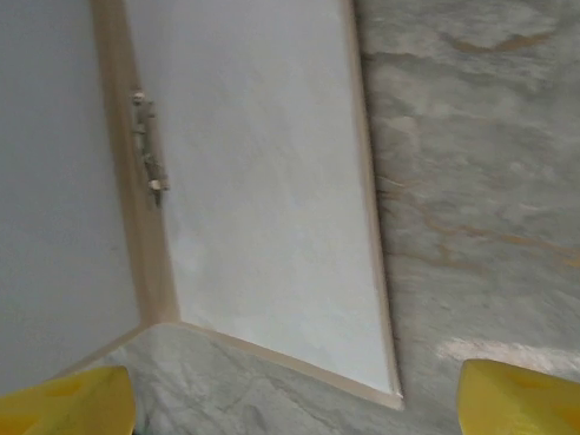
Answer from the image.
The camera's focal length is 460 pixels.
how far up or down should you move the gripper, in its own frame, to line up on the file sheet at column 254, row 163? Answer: Down 0.021 metres.
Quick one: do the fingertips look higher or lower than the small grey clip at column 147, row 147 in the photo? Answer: Lower.
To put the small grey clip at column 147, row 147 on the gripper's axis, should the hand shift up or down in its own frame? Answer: Down.
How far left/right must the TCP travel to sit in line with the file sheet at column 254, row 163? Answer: Left 0.022 metres.
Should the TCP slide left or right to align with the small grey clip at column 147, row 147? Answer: Left.
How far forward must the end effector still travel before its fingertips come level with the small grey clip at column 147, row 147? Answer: 0.286 metres.
